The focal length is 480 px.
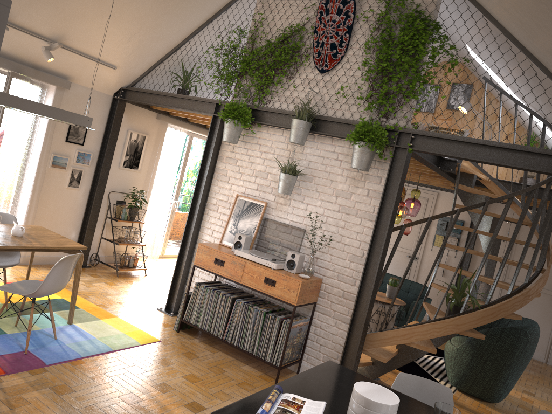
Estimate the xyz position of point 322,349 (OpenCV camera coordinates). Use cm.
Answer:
(44, 156, 460)

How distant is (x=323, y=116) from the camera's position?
4858 millimetres

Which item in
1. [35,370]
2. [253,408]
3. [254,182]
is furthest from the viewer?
[254,182]

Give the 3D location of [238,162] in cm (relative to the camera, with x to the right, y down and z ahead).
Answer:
(-42, -27, 539)

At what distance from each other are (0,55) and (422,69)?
447 centimetres

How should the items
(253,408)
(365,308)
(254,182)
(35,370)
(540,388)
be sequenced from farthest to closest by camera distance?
1. (540,388)
2. (254,182)
3. (365,308)
4. (35,370)
5. (253,408)

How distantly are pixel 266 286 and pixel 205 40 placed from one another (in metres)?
3.14

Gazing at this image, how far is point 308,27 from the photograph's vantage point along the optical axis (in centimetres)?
513

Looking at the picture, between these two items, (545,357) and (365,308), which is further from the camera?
(545,357)

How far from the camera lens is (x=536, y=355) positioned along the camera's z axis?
25.3ft

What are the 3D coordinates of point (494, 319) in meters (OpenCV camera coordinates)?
(1.96, 1.19, 4.28)

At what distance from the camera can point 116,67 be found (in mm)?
6046

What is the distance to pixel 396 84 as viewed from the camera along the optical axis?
4.47m

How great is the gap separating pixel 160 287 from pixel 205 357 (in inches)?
86.9

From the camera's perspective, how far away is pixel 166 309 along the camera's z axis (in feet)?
18.3

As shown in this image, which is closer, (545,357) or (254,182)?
(254,182)

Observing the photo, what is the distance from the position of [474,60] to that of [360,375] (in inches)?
242

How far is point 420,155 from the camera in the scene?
4646 mm

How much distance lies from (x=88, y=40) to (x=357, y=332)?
171 inches

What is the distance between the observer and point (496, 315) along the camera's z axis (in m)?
4.28

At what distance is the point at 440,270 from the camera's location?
8652mm

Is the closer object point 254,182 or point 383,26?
point 383,26

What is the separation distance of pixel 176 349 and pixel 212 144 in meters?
2.30
